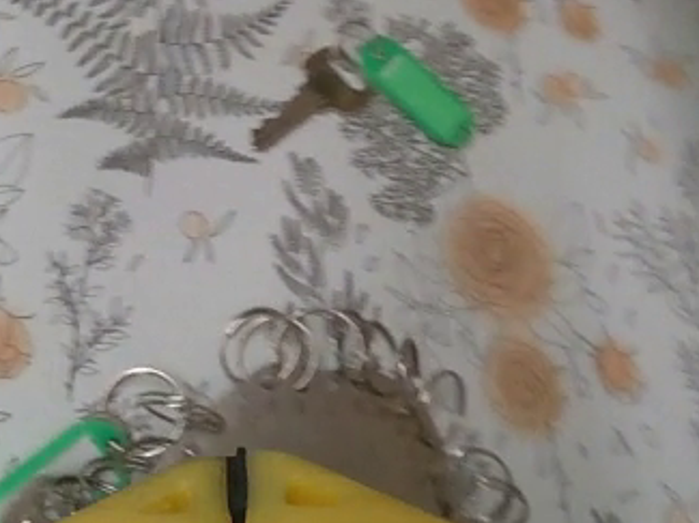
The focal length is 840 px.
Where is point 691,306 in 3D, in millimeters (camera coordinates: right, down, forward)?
(120, 15, 322)

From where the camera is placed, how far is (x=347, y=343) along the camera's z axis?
0.257m

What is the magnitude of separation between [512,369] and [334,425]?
6.6 centimetres

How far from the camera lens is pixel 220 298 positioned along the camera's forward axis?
0.799 ft

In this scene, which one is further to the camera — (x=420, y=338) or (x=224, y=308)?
(x=420, y=338)

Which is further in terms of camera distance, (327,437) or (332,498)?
(327,437)

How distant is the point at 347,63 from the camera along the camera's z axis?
288 millimetres

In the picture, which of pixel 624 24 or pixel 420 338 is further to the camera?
pixel 624 24

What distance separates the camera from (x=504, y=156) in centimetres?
30.6

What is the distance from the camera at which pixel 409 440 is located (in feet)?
0.841

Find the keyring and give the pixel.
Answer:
(336,418)

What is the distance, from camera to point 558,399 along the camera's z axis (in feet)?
0.934

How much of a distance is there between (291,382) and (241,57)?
0.106 metres

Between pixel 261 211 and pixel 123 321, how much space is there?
5.5 centimetres

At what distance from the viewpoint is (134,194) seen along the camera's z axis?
0.241 metres

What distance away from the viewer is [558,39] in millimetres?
336

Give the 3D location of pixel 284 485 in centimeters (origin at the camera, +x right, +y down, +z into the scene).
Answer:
(-0.7, 2.2, 8.6)

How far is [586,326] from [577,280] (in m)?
0.016
